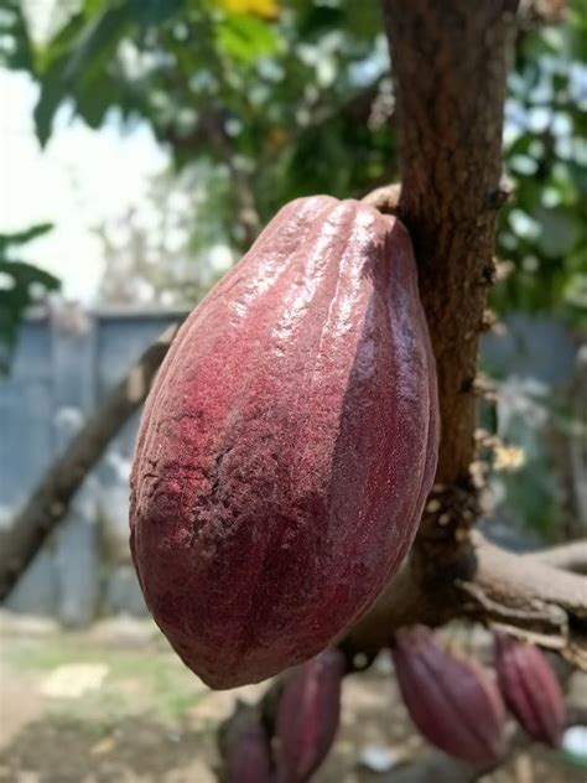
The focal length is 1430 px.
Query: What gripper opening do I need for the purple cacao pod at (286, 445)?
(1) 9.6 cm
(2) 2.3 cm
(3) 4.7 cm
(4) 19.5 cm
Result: (1)
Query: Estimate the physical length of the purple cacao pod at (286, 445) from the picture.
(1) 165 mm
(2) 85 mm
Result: (1)
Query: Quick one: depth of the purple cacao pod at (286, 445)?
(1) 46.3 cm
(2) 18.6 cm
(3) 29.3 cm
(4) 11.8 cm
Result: (1)
